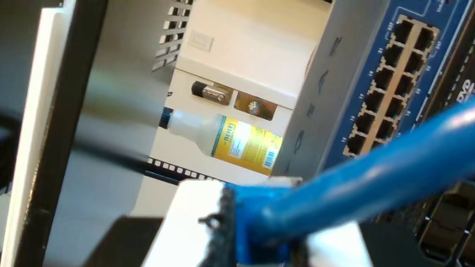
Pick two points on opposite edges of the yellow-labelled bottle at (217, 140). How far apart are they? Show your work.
Real size ≈ 6.6 cm
Endpoints: (212, 156), (226, 116)
Size in pixels = √((226 - 212)² + (156 - 116)²) = 42 px
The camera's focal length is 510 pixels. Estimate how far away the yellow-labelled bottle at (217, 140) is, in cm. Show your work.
Depth = focal length · real size / size in pixels = 510 · 6.6 / 42 = 80.1 cm
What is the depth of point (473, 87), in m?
0.310
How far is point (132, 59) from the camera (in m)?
0.406
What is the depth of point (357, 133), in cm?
32.2
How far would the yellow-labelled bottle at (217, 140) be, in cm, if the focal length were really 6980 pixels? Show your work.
Depth = focal length · real size / size in pixels = 6980 · 6.6 / 42 = 1096.9 cm
